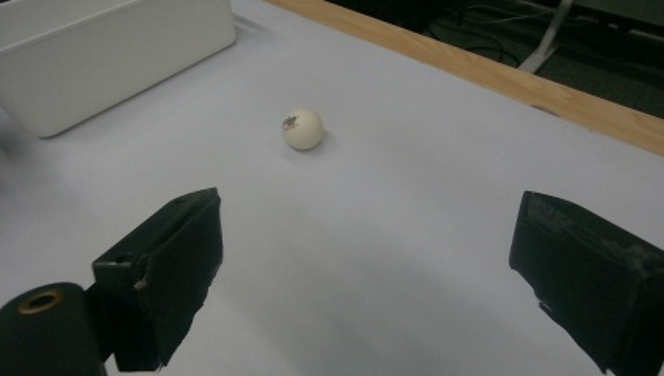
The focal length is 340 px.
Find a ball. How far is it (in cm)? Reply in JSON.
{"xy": [303, 127], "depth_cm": 31.1}
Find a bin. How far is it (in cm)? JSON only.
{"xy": [110, 47], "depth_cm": 34.4}
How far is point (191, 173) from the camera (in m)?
0.324
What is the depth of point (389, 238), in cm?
27.9
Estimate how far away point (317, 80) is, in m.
0.414
